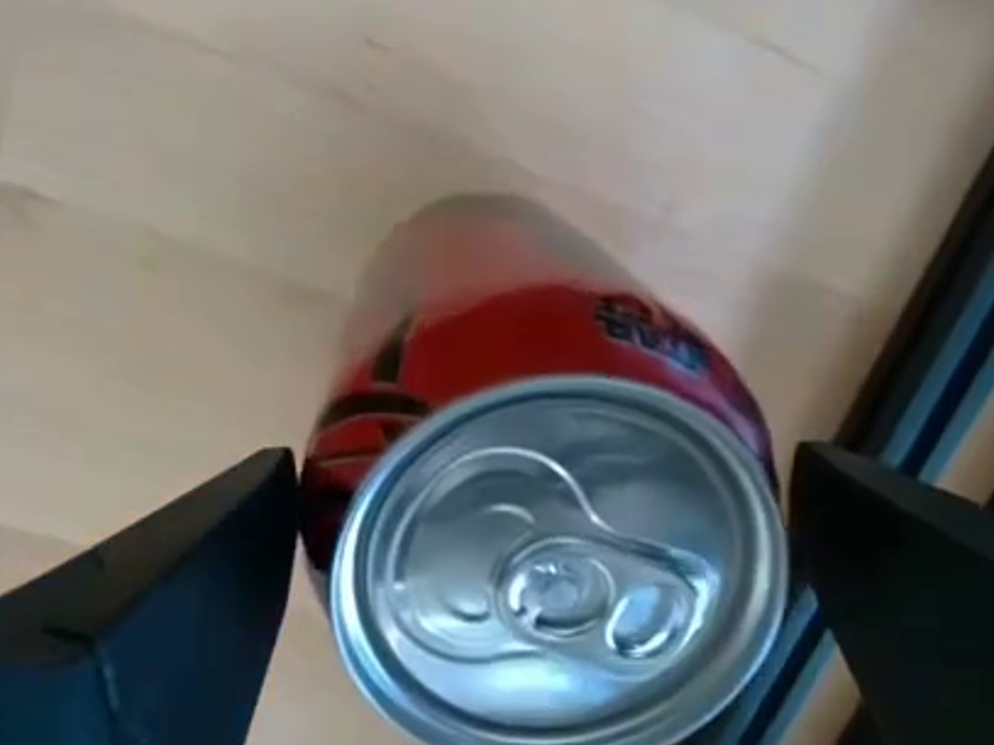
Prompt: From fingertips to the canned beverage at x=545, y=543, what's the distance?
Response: 0.015 m away.

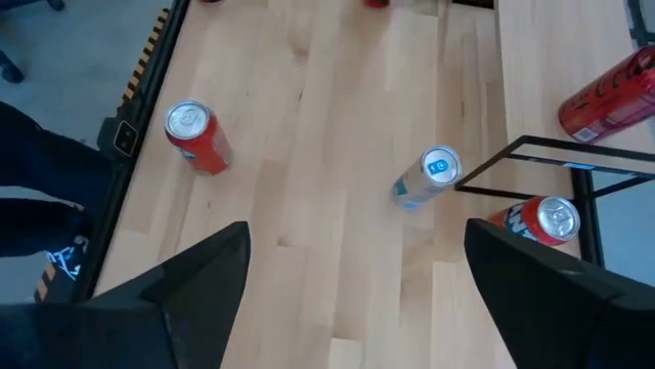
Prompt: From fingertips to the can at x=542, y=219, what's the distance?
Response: 0.394 m away.

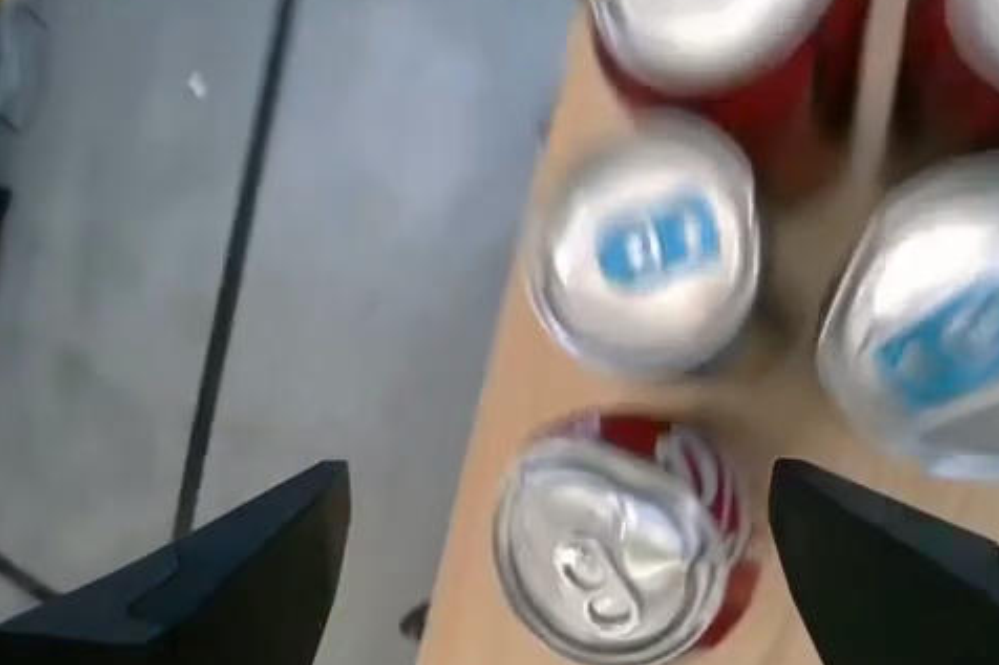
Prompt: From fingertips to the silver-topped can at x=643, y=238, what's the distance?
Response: 0.055 m away.

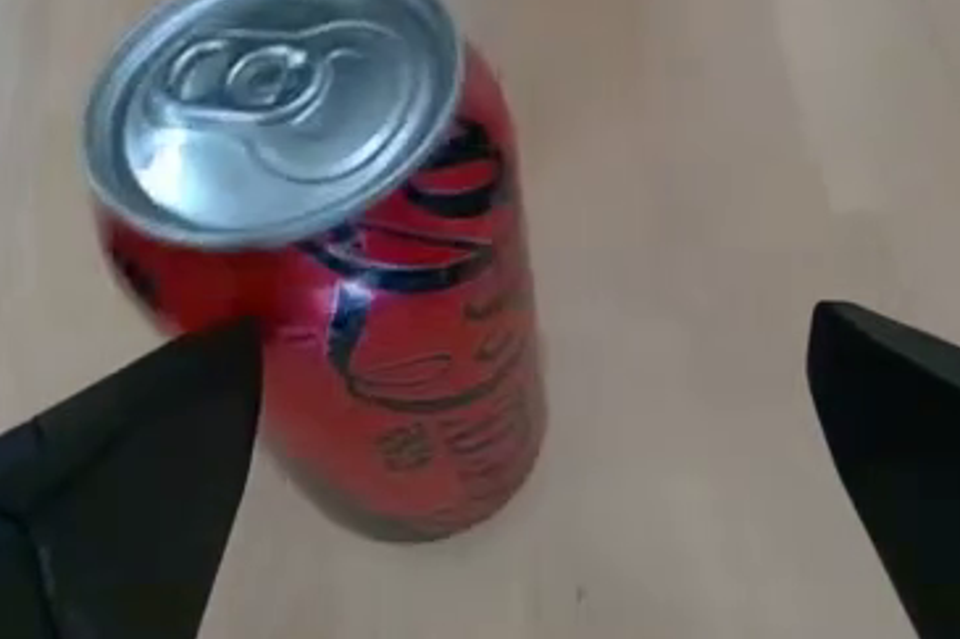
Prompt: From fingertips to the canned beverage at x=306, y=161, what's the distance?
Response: 0.038 m away.

